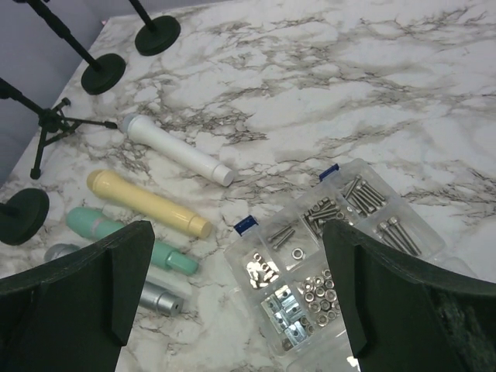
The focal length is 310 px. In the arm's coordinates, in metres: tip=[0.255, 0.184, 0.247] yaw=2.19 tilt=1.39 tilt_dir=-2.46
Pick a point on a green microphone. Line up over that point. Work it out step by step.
Green microphone: pixel (88, 222)
Where the gripper would land: (311, 297)
Error right in the image ≈ -0.311 m
Error up in the image ≈ 0.120 m
Image right, in the arm's axes = (cos(yaw), sin(yaw)) = (cos(2.19), sin(2.19)) = (-0.580, 0.814)
Image up, in the arm's axes = (-sin(yaw), cos(yaw)) = (-0.814, -0.580)
Move = error right × image right + error up × image up = -0.311 × (-0.580, 0.814) + 0.120 × (-0.814, -0.580) = (0.083, -0.323) m
Target = tip + move = (0.255, 0.184) + (0.083, -0.323) = (0.338, -0.139) m
Distance to move = √(0.083² + (-0.323)²) = 0.333 m
Lined up already (within 0.02 m)? 0.333 ≥ 0.02, so no
